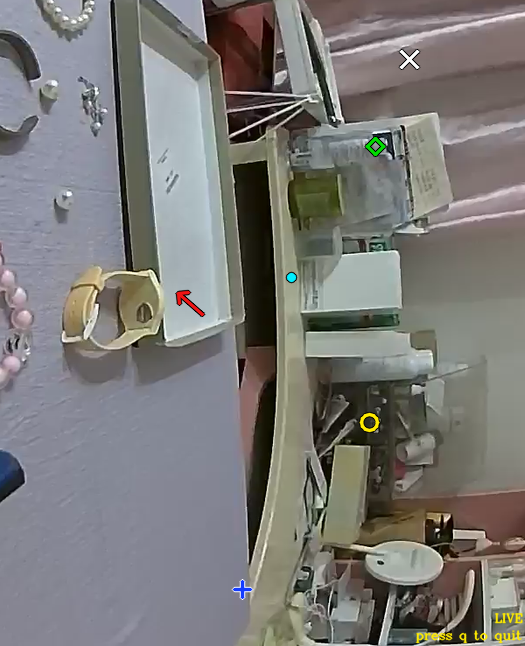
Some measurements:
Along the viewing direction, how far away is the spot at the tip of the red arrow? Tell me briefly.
Close to 49.1cm.
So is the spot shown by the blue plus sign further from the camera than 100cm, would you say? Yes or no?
No.
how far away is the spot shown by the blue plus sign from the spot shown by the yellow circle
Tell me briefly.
Roughly 62.9cm.
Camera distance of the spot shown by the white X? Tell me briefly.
109.9cm or so.
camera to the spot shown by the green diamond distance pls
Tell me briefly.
Approximately 90.7cm.
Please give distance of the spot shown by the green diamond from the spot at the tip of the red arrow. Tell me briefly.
Around 57.5cm.
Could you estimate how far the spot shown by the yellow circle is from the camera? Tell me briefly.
121.3cm.
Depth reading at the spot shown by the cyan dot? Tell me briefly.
Looks like 96.1cm.
